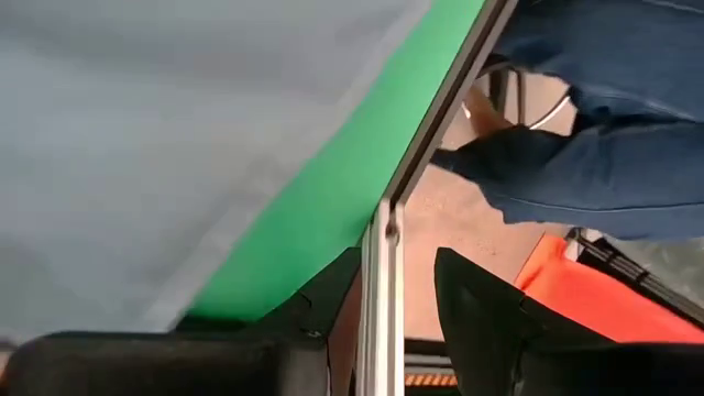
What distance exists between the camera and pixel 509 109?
1.142 metres

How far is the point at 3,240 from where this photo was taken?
161mm

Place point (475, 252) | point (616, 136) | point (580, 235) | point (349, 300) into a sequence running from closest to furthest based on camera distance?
point (349, 300)
point (616, 136)
point (475, 252)
point (580, 235)

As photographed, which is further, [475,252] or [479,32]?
[475,252]

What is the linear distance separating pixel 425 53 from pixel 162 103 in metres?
0.135

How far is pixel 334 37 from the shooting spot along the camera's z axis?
0.570ft

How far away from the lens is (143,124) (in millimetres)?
161

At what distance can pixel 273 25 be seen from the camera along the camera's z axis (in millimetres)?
161

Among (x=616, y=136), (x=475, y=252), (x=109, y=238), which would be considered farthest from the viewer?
(x=475, y=252)

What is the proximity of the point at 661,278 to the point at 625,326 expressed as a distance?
0.911 feet

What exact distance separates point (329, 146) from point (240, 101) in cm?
5.3

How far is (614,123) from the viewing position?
1.779 feet

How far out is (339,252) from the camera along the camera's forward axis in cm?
23.5

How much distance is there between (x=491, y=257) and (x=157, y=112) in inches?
62.33

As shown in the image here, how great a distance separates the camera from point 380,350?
187 mm

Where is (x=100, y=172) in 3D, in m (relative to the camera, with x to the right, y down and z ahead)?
(-0.117, -0.014, 0.163)

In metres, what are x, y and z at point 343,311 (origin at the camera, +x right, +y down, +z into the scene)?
(-0.002, 0.022, 0.072)

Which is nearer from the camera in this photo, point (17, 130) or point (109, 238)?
point (17, 130)

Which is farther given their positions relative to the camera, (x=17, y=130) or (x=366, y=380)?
(x=366, y=380)

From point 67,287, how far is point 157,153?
8.7 centimetres

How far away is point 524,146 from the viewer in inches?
23.09

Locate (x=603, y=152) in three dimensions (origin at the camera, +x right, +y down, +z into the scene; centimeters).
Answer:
(37.1, -7.4, 52.7)

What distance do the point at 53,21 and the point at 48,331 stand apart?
0.510ft
